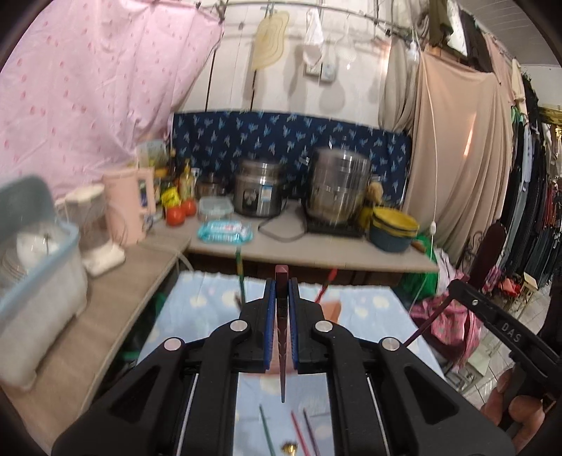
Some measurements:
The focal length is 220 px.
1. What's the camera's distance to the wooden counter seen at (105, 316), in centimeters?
About 33.2 cm
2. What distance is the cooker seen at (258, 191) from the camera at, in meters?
About 0.955 m
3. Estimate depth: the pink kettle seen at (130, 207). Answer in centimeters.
About 57.3 cm
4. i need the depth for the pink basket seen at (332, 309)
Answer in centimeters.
About 39.3 cm
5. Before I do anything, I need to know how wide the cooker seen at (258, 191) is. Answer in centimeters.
About 21.9 cm
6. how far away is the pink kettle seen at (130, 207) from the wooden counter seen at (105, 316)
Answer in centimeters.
About 37.0 cm
